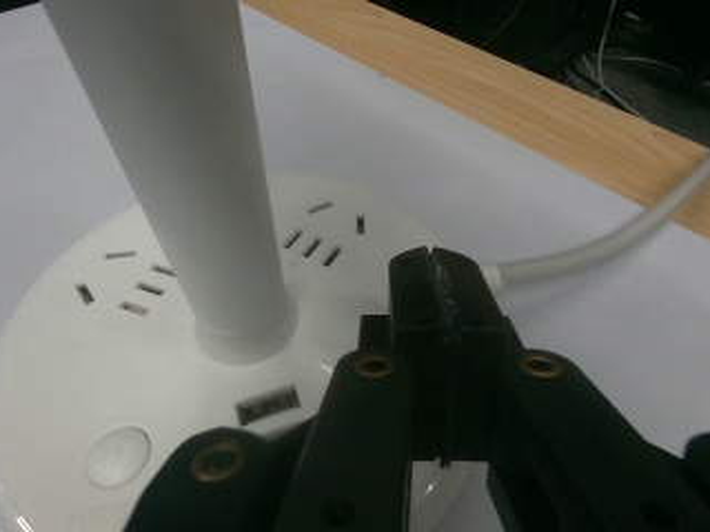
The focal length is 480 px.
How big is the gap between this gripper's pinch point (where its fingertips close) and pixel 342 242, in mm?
32

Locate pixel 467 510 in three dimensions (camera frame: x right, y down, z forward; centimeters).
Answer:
(2.7, 6.0, 11.6)

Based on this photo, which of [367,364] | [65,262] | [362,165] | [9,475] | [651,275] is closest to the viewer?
[367,364]

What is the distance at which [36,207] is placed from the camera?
0.614 feet

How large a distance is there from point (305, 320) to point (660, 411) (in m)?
0.10

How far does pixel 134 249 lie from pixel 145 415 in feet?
0.16

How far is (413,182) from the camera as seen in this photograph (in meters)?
0.20

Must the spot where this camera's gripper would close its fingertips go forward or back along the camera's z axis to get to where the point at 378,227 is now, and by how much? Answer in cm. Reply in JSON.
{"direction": "forward", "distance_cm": 2.7}

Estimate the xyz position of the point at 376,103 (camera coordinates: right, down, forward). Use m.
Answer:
(0.011, -0.080, 0.235)

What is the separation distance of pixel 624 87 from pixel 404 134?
5.079ft

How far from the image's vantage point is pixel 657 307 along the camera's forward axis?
0.16 m

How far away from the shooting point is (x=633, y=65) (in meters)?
1.52

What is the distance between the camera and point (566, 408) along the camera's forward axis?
6.1 cm

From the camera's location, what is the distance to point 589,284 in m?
0.16

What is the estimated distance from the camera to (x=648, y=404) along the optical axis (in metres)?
0.13

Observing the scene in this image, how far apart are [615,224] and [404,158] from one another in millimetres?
89

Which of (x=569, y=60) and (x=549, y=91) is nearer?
(x=549, y=91)

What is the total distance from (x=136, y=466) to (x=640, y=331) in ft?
0.48

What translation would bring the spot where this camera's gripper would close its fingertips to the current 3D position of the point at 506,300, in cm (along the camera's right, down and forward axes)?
(3.5, 0.5, 4.5)

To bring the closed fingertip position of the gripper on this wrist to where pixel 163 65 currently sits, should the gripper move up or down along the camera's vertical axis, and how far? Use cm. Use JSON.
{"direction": "up", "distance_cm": 3.1}

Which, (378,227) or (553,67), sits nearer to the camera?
(378,227)

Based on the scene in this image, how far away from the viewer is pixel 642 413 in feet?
0.43

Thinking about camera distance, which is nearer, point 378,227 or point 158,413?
point 158,413

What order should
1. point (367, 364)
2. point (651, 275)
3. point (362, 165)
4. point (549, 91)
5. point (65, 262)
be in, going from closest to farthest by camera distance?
point (367, 364)
point (65, 262)
point (651, 275)
point (362, 165)
point (549, 91)

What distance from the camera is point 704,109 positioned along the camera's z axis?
1374 millimetres

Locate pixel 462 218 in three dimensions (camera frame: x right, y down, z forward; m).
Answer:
(0.042, -0.018, 0.185)

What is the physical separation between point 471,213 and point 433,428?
12.5 centimetres
